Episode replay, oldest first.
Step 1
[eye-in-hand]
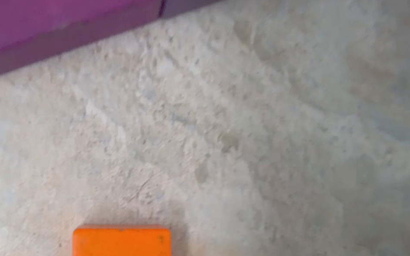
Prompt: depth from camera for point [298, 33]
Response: 0.12 meters

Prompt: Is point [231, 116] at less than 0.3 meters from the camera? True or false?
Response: true

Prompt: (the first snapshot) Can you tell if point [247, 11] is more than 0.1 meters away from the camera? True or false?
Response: true

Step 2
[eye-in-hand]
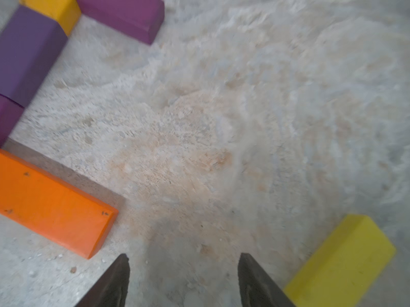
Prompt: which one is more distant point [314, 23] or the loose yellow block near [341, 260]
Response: point [314, 23]

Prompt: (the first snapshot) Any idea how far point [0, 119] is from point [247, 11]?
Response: 0.09 meters

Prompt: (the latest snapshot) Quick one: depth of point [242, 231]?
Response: 0.13 meters

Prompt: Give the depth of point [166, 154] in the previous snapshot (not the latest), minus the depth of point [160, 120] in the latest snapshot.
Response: -0.03 meters

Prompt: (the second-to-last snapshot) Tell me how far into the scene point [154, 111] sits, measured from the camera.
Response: 0.10 meters

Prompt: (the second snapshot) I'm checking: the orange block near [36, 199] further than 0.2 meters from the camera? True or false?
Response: false

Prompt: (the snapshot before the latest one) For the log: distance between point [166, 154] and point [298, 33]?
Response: 0.06 meters

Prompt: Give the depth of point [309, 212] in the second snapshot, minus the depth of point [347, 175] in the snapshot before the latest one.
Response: 0.02 meters

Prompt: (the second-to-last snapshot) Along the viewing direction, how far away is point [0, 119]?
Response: 0.09 meters

